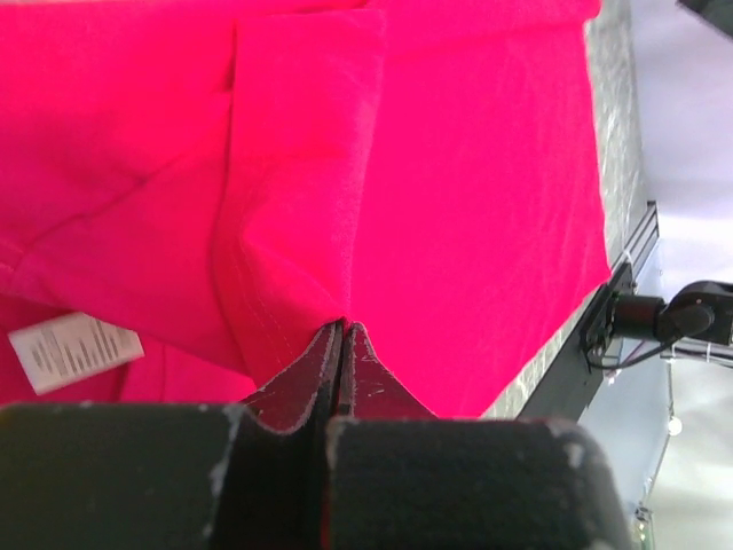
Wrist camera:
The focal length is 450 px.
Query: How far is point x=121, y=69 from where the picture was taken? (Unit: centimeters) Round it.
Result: 19 cm
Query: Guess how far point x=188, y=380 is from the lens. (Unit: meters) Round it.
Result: 0.21 m
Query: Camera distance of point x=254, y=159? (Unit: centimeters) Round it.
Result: 21 cm
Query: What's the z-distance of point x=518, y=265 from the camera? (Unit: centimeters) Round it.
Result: 44 cm
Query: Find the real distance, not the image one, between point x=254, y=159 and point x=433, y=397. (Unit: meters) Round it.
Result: 0.24 m
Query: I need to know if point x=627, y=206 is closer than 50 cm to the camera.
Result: No
